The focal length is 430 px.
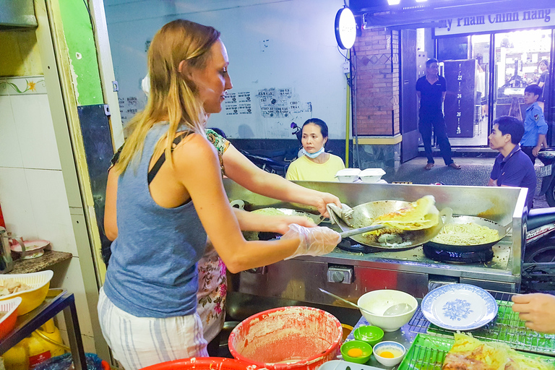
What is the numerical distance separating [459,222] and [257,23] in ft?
21.0

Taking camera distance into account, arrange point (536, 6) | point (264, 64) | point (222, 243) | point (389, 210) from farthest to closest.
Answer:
point (264, 64), point (536, 6), point (389, 210), point (222, 243)

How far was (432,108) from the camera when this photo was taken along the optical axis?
29.1ft

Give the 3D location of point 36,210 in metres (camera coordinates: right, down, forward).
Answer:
(-1.65, 0.18, 2.93)

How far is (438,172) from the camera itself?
8375 mm

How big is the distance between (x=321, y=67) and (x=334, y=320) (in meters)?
6.56

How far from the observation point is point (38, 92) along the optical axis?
265 centimetres

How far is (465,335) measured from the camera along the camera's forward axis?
1.57m

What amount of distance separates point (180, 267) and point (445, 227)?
1.71 meters

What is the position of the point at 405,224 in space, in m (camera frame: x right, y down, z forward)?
(0.69, 0.21, 2.29)

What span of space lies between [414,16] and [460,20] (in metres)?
2.89

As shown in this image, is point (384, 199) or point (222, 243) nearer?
point (222, 243)

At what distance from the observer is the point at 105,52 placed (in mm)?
2748

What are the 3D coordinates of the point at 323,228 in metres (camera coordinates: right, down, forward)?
(0.20, 0.19, 1.88)

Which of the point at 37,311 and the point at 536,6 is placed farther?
the point at 536,6

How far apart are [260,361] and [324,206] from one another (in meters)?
1.09

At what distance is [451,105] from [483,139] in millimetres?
1147

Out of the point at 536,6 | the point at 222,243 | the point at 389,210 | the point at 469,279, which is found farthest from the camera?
the point at 536,6

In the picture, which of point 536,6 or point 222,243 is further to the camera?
point 536,6

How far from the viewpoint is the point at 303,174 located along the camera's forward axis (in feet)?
13.0

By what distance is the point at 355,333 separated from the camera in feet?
5.76

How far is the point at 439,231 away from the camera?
7.39ft

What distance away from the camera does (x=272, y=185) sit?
2.58 metres
